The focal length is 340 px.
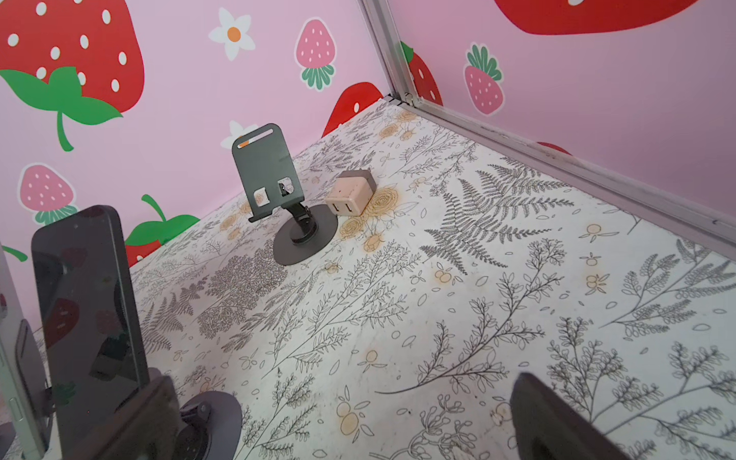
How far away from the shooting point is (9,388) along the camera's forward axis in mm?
217

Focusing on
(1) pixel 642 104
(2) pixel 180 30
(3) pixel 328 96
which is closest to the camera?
(1) pixel 642 104

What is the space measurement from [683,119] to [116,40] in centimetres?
60.0

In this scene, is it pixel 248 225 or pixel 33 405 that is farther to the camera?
pixel 248 225

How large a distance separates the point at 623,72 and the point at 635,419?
218 mm

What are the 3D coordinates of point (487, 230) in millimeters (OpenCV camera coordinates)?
(96, -2, 289)

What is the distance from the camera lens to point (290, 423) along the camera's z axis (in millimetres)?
247

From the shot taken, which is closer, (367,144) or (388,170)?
(388,170)

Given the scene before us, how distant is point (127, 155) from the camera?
1.585 ft

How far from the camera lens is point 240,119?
0.522 meters

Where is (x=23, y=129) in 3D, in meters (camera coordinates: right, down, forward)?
(-0.465, -0.127, 0.419)

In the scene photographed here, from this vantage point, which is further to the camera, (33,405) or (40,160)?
(40,160)

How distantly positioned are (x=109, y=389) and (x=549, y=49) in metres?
0.404

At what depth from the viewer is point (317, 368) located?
0.876ft

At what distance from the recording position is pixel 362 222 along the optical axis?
1.180ft

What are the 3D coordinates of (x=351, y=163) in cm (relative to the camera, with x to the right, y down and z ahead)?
(-2.4, -8.6, 45.5)

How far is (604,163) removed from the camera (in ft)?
1.088

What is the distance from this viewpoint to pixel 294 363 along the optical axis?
0.912 ft

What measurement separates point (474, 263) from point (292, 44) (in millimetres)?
422

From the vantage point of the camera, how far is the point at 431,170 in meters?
0.372

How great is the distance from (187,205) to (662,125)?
0.594 m

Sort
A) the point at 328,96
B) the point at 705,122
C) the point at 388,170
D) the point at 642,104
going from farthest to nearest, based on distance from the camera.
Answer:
the point at 328,96, the point at 388,170, the point at 642,104, the point at 705,122
